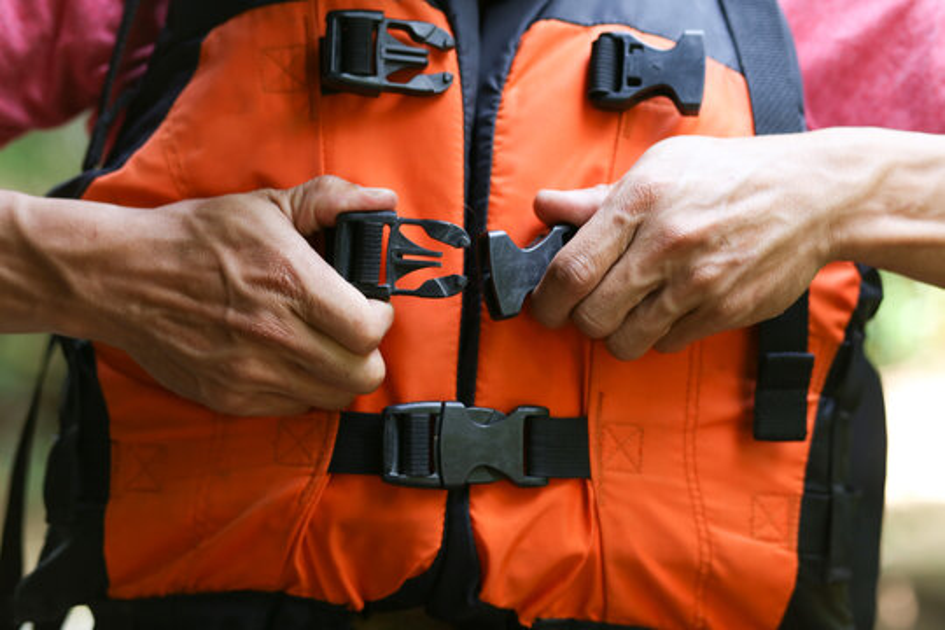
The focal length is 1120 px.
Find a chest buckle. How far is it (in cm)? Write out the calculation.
Location: (380, 55)
Edge pixels: (321, 48), (452, 76)
Size in the image = sqrt((452 - 321)**2 + (76 - 48)**2) = 134 px
True size ~ 5.4 cm
Depth = focal length * true size / size in the image = 1120 * 5.4 / 134 = 45.1 cm
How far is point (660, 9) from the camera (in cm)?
49.0
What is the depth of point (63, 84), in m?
0.528
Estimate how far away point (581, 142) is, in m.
0.472
